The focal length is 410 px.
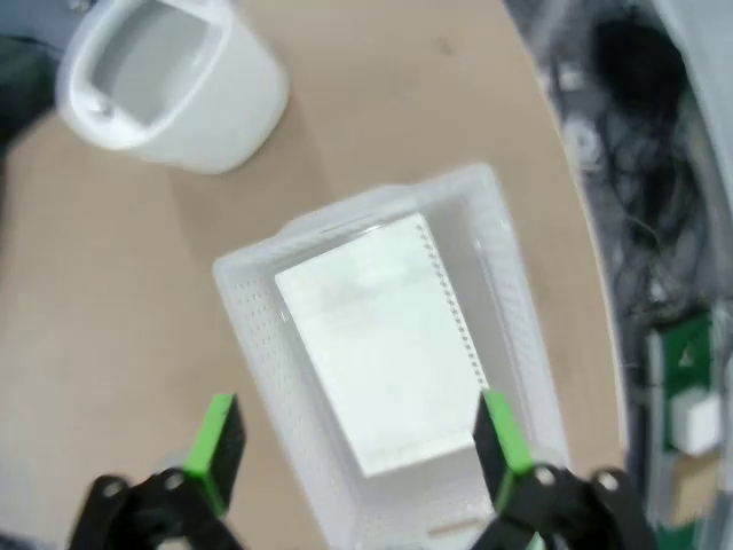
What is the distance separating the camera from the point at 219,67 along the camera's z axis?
0.221m

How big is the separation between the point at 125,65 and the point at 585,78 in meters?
1.208

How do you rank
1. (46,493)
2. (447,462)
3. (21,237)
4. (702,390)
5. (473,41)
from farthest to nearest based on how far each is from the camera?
(702,390) → (46,493) → (21,237) → (447,462) → (473,41)

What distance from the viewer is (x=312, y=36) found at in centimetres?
33.7

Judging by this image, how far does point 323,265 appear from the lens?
1.171 ft

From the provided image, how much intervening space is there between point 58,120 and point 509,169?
50.5 centimetres

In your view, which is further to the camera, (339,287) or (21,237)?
(21,237)

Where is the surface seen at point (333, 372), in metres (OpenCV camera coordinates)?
(-0.029, 0.078, 0.369)

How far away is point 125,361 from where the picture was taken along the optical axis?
396 mm

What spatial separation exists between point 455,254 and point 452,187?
0.281ft

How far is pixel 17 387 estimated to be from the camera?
0.427 metres

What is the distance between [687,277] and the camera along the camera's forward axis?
40.97 inches

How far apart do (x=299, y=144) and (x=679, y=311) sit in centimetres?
127.9

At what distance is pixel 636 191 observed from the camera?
1035 millimetres

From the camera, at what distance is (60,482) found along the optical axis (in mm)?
437

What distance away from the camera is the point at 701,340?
3.152 feet

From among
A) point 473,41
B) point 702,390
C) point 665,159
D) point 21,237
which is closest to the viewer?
point 473,41

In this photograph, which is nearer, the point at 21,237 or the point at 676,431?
the point at 21,237

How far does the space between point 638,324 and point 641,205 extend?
0.362 metres

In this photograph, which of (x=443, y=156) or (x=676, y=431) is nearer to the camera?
(x=443, y=156)

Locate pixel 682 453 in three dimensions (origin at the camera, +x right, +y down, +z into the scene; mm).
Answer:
(1017, 536, 982)

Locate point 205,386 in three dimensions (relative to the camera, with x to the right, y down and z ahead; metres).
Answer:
(-0.161, 0.100, 0.388)

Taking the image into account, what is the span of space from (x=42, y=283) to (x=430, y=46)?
50.6 centimetres
